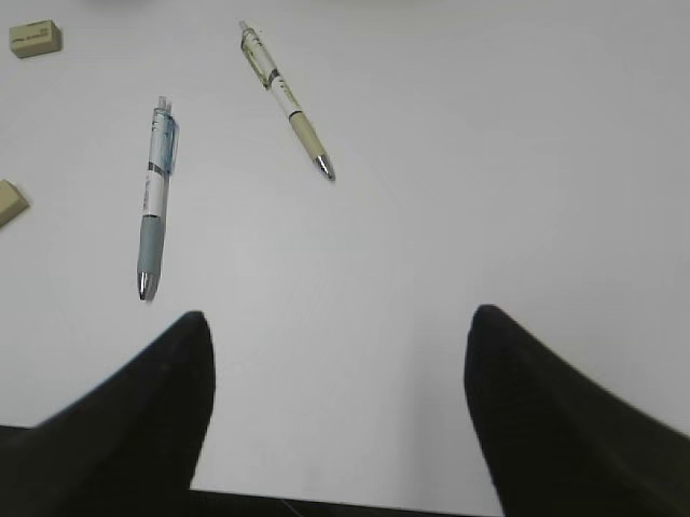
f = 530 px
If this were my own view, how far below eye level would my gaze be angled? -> About 72 deg.
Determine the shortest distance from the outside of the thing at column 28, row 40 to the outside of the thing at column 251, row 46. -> About 0.14 m.
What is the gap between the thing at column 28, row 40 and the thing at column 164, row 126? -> About 0.09 m.
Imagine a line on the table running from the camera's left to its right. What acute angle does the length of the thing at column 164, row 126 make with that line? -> About 89 deg.
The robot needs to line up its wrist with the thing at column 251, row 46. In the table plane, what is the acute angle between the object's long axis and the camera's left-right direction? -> About 61 deg.
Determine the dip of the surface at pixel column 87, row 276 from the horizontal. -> About 0 deg.
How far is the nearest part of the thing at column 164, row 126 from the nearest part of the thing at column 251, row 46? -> About 0.06 m.
